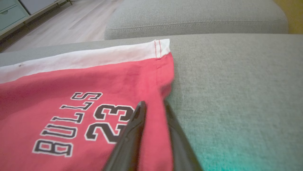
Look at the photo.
the garment seen at 71,78 camera distance: 11 centimetres.
the surface at 195,122 camera distance: 9 centimetres.
the surface at 135,136 camera distance: 7 centimetres.
the surface at 57,79 camera distance: 11 centimetres.
the surface at 186,16 camera distance: 31 centimetres.
the surface at 200,52 camera distance: 15 centimetres.
dist the garment seen at 71,78 to the surface at 135,136: 9 centimetres.
the surface at 214,144 camera depth: 8 centimetres.
